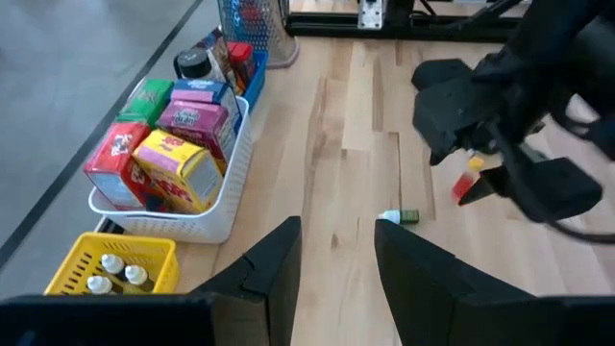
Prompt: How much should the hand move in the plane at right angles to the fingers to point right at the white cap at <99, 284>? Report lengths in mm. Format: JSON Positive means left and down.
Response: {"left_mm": 232, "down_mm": 162}

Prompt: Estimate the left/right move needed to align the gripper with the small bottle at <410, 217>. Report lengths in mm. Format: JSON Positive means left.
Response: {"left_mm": -113}

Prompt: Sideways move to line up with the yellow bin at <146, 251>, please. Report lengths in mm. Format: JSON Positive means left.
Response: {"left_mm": 193}

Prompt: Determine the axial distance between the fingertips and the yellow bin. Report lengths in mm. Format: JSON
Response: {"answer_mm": 198}

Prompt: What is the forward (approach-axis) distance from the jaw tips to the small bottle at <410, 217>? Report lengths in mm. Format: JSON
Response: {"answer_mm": 246}

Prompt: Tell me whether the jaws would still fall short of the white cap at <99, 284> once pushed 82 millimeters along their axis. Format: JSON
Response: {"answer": true}

